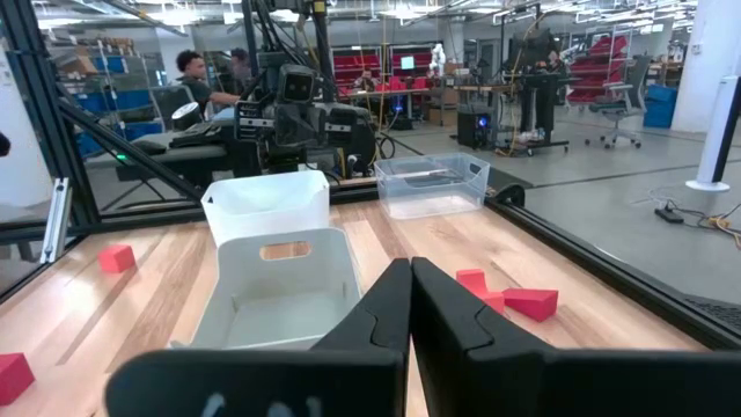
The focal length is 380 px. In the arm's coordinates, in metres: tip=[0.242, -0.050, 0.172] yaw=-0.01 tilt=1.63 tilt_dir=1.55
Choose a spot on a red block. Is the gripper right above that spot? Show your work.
Red block: at (16, 377)
Going straight down, the gripper lands: below the picture
Gap right in the picture: about -0.330 m
Gap up in the picture: about 0.165 m
Picture right, in the arm's axes = (cos(yaw), sin(yaw)) = (cos(-0.01), sin(-0.01)) = (1.000, -0.010)
Picture up, in the arm's axes = (-sin(yaw), cos(yaw)) = (0.010, 1.000)
Move = gap right * picture right + gap up * picture up = -0.330 * (1.000, -0.010) + 0.165 * (0.010, 1.000) = (-0.328, 0.168) m
Goal = tip + move = (0.242, -0.050) + (-0.328, 0.168) = (-0.086, 0.118) m
Length of the move = sqrt((-0.328)^2 + 0.168^2) = 0.369 m
Lined up (within 0.02 m)? 0.369 >= 0.02, so no
